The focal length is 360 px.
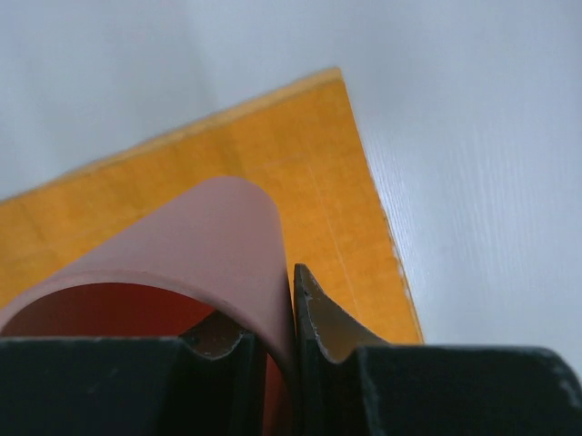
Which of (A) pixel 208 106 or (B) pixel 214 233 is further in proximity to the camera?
(A) pixel 208 106

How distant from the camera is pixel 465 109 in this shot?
11.63 inches

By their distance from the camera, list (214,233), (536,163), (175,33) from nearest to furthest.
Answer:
(214,233) < (175,33) < (536,163)

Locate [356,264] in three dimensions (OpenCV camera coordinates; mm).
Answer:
(59, 39, 321)

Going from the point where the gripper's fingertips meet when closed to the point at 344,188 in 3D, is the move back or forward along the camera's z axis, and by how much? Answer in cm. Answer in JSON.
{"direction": "forward", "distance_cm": 15.7}

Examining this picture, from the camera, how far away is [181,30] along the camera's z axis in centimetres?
28.2

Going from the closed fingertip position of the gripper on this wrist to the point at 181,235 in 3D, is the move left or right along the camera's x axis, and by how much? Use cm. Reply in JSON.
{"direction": "left", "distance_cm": 3.1}

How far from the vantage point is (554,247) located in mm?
321

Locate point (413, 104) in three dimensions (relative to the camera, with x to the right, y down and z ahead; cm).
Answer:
(10.2, -9.7, 29.4)

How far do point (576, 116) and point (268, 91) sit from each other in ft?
0.852

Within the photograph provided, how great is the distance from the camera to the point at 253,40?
0.931ft

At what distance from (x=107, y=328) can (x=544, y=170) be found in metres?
0.348

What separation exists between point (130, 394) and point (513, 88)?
352 millimetres

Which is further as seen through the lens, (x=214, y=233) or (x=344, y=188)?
(x=344, y=188)

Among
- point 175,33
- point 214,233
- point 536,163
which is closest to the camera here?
point 214,233

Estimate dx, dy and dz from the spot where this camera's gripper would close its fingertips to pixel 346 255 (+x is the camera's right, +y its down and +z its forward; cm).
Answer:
(5.3, 1.1, 17.0)

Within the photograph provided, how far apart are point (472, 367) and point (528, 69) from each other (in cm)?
34.2

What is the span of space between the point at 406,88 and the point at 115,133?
0.806ft

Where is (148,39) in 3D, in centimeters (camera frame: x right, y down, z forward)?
(-11.4, -14.6, 28.3)

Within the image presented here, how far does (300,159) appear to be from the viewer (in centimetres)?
30.1

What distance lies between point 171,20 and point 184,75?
1.68 inches

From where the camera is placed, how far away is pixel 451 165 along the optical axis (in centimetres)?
30.5

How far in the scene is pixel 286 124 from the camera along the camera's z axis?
11.63 inches

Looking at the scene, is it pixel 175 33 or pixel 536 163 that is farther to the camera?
pixel 536 163

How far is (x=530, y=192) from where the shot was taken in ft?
1.019

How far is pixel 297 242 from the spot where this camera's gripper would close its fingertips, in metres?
0.167

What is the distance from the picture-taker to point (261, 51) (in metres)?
0.285
